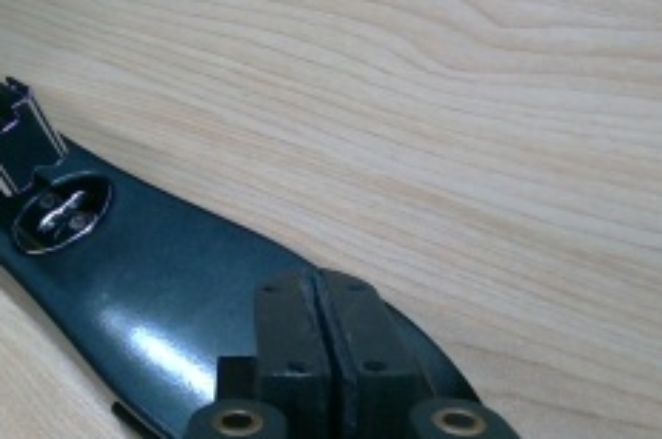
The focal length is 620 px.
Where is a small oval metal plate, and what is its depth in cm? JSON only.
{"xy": [61, 215], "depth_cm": 15.3}
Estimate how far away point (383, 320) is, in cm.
8.4
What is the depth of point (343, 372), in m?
0.07
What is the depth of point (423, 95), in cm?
17.7
